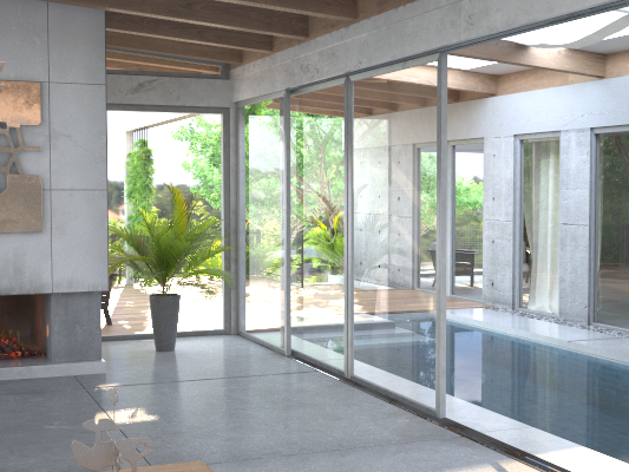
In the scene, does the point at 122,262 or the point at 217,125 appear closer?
the point at 122,262

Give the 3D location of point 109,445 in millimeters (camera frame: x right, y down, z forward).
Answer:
(-892, 915, 4632)

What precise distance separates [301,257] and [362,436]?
357cm

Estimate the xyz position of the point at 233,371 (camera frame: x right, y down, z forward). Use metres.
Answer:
(-0.77, 1.28, 9.98)

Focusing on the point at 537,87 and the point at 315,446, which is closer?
the point at 315,446

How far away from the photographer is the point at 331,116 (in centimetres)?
979

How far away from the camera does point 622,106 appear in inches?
481

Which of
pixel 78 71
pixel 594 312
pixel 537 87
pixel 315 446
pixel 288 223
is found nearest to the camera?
pixel 315 446

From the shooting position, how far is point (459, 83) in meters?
14.9

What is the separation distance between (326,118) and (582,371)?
3.52 metres

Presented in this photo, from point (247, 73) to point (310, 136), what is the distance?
1.79 m

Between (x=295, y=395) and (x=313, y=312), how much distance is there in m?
1.69

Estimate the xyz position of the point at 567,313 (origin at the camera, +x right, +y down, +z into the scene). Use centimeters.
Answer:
(327, 100, 1337)

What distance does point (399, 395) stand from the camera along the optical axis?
845cm

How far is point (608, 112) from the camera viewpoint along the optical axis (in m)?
12.5

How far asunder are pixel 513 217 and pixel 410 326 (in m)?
6.75

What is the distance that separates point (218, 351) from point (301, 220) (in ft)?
5.76

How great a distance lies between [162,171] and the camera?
12.2 metres

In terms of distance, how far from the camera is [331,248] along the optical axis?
986cm

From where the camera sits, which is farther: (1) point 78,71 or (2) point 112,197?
(2) point 112,197

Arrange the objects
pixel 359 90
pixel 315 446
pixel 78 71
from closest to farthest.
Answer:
pixel 315 446, pixel 359 90, pixel 78 71

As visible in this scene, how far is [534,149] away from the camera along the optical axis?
14198 mm

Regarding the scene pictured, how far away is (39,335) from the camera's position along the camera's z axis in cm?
1085
